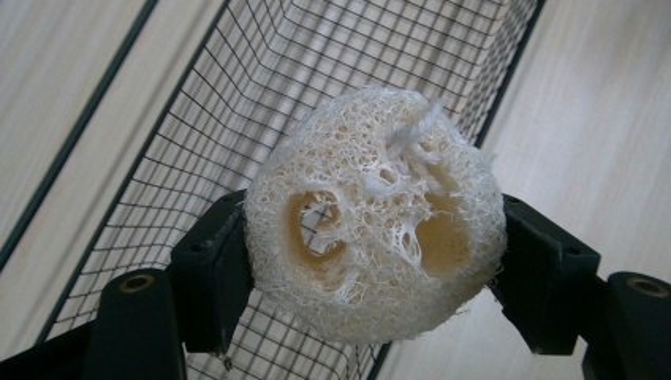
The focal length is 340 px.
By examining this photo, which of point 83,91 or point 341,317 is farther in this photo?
point 83,91

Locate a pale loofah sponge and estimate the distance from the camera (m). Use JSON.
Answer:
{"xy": [375, 214], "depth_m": 0.074}

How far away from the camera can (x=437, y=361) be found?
0.744 ft

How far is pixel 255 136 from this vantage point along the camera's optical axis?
0.803ft

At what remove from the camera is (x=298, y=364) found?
22.8 centimetres

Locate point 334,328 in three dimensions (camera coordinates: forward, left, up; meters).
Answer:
(0.078, 0.000, -0.032)

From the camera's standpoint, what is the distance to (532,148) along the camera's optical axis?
24.0 cm

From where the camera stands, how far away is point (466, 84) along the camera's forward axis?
246mm

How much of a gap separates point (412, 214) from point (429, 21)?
22.5cm

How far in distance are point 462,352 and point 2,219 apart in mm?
334

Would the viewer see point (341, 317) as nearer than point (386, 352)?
Yes

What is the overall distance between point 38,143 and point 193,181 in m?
0.119

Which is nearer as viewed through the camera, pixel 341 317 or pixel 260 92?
pixel 341 317

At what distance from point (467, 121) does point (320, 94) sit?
10.5 centimetres

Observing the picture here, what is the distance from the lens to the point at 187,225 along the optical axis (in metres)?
0.239

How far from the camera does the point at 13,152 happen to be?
0.812 feet

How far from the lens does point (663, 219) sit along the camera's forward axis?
23.4 cm

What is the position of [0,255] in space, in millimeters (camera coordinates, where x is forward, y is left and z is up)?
(238, 233, -46)
